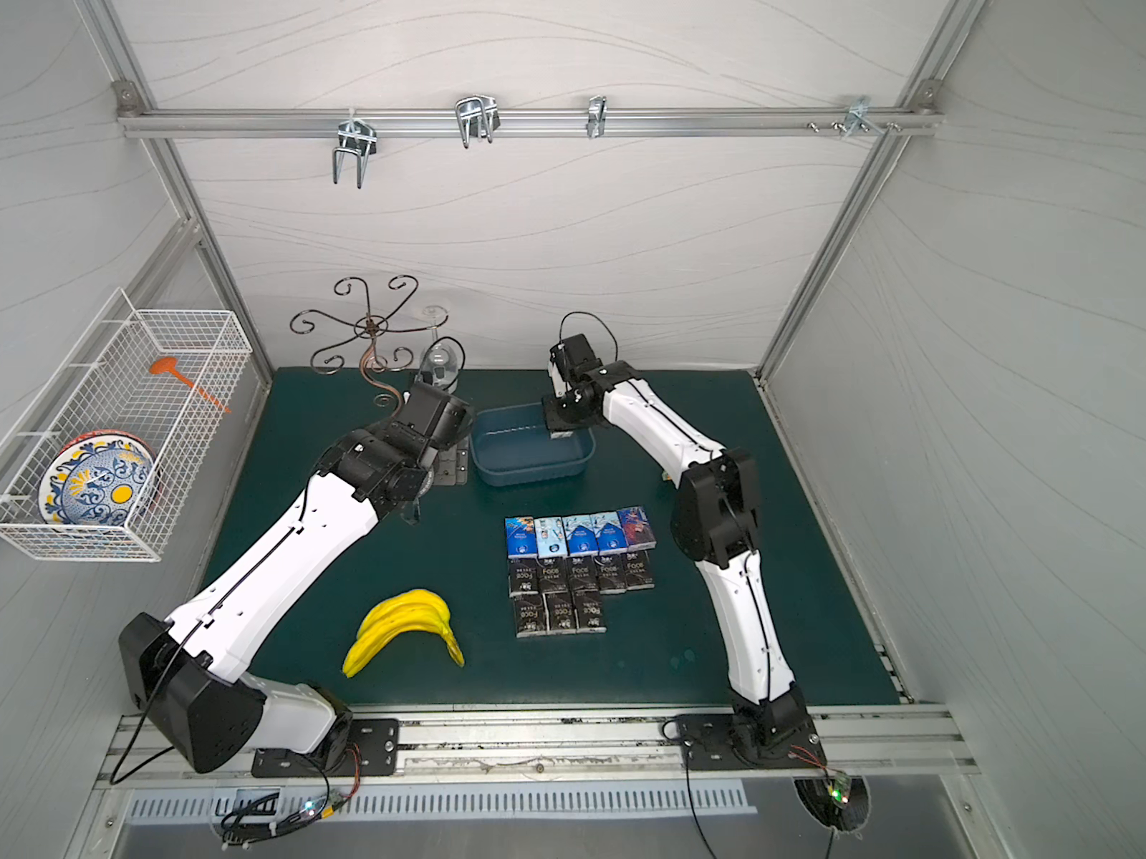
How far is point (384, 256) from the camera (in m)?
1.042
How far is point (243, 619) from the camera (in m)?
0.418
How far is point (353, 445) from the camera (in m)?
0.516
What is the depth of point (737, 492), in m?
0.645
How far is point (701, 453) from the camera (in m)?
0.634
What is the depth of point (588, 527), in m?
0.955
